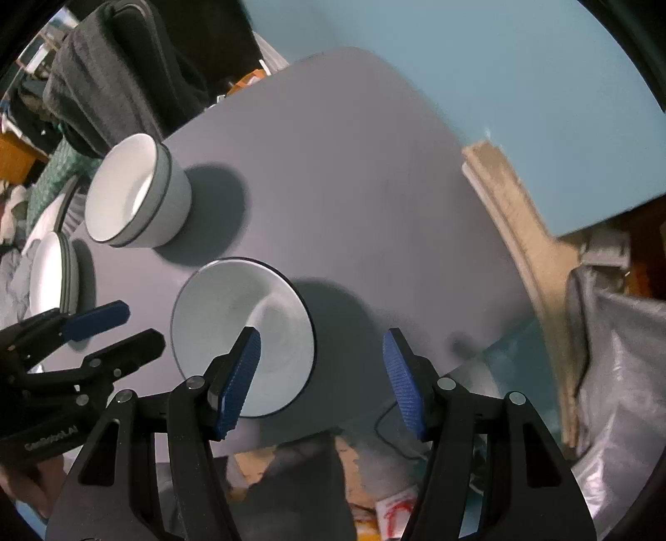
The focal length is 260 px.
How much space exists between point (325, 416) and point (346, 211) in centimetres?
17.2

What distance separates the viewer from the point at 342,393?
0.190 meters

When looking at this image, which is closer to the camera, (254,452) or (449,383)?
(449,383)

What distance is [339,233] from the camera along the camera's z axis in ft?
0.682

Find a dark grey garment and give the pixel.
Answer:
(108, 71)

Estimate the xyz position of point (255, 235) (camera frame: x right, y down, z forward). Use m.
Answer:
(-0.059, -0.030, 0.218)

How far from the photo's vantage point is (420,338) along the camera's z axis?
18.8cm

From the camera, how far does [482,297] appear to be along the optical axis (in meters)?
0.183

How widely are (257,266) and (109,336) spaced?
0.251 m

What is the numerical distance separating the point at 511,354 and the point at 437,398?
167 mm

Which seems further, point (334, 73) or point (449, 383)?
point (334, 73)

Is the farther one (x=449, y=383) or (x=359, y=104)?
(x=359, y=104)

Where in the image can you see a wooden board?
(520, 233)

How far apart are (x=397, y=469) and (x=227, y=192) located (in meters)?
1.080

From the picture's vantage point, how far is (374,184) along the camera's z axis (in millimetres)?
209

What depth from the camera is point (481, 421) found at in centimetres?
6.1

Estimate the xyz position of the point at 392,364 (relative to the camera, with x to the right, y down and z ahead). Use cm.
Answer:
(2.9, 4.0, 10.1)

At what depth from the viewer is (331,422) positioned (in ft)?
0.615

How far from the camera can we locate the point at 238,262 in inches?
6.25

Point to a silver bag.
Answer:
(624, 375)
